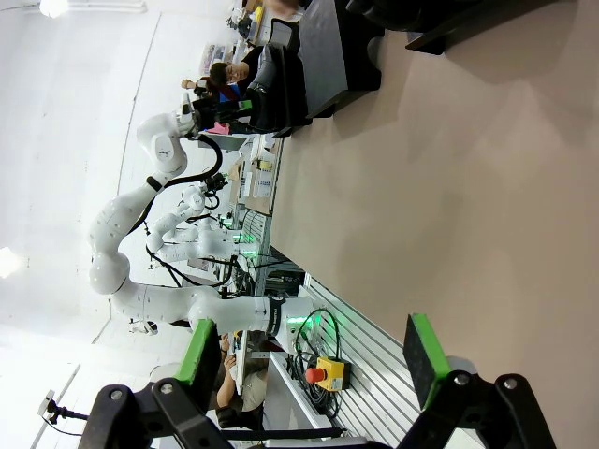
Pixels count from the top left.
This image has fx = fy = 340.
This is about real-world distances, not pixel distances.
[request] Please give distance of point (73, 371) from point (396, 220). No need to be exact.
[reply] 4.5 m
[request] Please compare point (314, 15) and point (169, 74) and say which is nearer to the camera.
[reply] point (314, 15)
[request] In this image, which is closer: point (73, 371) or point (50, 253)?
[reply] point (73, 371)
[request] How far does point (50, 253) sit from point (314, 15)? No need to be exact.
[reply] 5.2 m
